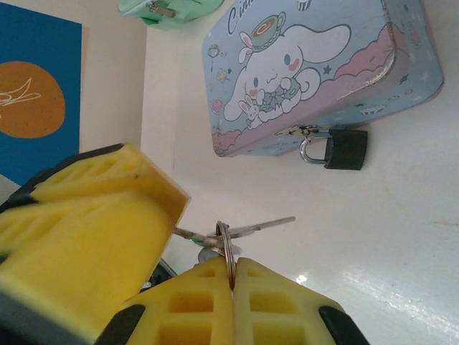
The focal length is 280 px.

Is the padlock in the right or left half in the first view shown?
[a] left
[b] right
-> [b] right
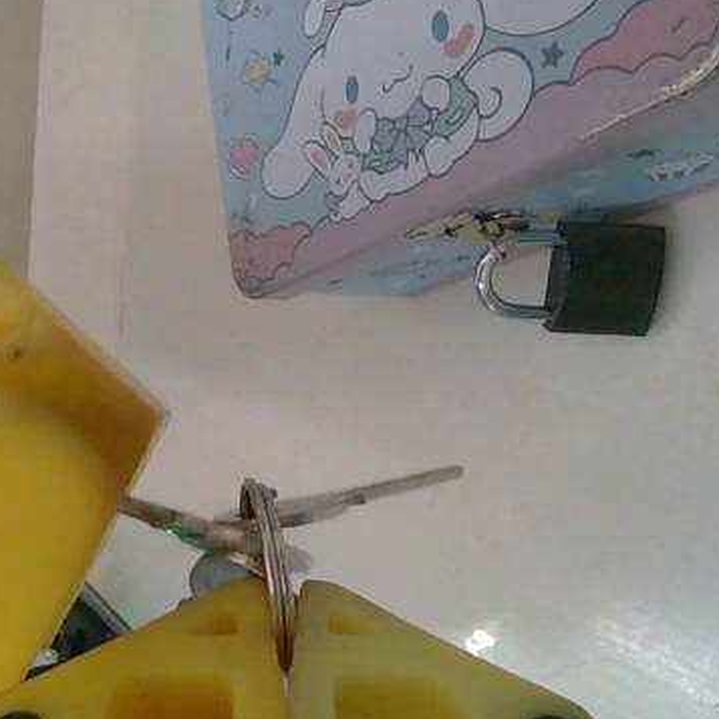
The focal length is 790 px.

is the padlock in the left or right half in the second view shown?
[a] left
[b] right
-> [b] right
